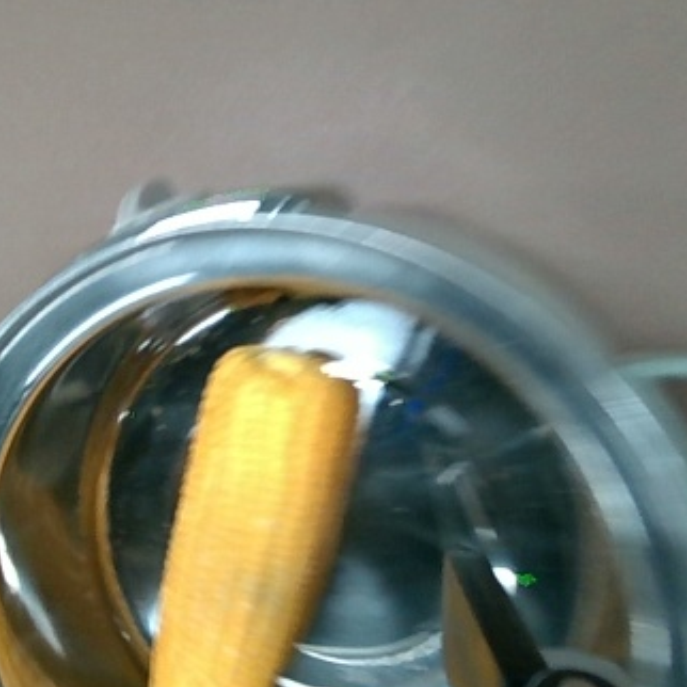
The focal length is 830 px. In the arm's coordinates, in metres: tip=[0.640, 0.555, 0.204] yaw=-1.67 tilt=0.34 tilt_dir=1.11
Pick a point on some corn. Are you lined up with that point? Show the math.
Corn: pixel (252, 534)
Going straight down, the gripper lands at: (336, 453)
Offset right in the picture ≈ -0.027 m
Offset up in the picture ≈ -0.026 m
Picture right, in the arm's axes = (cos(yaw), sin(yaw)) = (cos(-1.67), sin(-1.67)) = (-0.099, -0.995)
Picture up, in the arm's axes = (-sin(yaw), cos(yaw)) = (0.995, -0.099)
Move = offset right × picture right + offset up × picture up = -0.027 × (-0.099, -0.995) + (-0.026) × (0.995, -0.099) = (-0.023, 0.029) m
New position = tip + move = (0.640, 0.555) + (-0.023, 0.029) = (0.617, 0.584) m
Distance to move = √((-0.023)² + 0.029²) = 0.037 m
Lined up (within 0.02 m)? 0.037 ≥ 0.02, so no
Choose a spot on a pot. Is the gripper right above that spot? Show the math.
Pot: pixel (214, 250)
Going straight down, the gripper lands at: (336, 453)
Offset right in the picture ≈ -0.030 m
Offset up in the picture ≈ 0.066 m
Picture right, in the arm's axes = (cos(yaw), sin(yaw)) = (cos(-1.67), sin(-1.67)) = (-0.099, -0.995)
Picture up, in the arm's axes = (-sin(yaw), cos(yaw)) = (0.995, -0.099)
Move = offset right × picture right + offset up × picture up = -0.030 × (-0.099, -0.995) + 0.066 × (0.995, -0.099) = (0.069, 0.023) m
New position = tip + move = (0.640, 0.555) + (0.069, 0.023) = (0.709, 0.578) m
Distance to move = √(0.069² + 0.023²) = 0.073 m
Lined up (within 0.02 m)? 0.073 ≥ 0.02, so no
